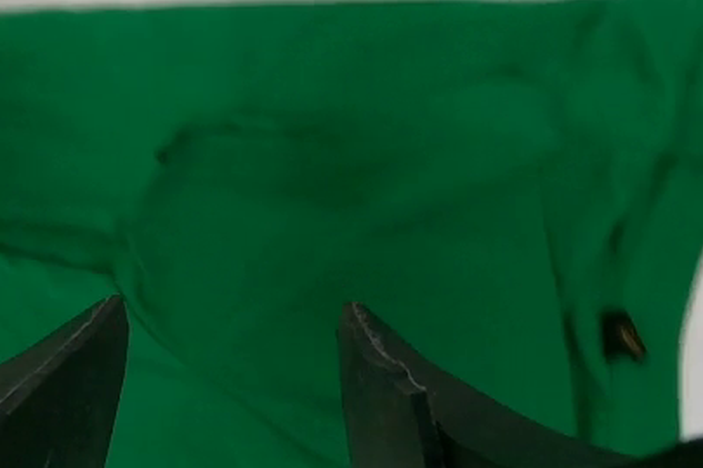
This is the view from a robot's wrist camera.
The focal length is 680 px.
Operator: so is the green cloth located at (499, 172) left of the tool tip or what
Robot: no
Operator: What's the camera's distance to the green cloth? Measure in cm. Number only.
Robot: 25.3
